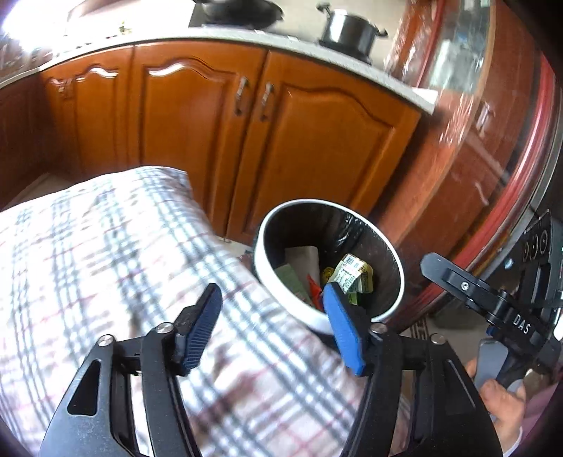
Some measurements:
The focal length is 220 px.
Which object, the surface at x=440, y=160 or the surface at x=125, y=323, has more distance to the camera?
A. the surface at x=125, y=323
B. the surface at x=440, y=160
B
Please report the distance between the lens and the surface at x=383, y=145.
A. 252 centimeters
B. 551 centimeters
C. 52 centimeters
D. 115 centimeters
C
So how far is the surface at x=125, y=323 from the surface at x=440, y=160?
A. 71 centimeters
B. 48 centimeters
A
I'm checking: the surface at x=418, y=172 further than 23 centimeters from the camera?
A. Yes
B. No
A
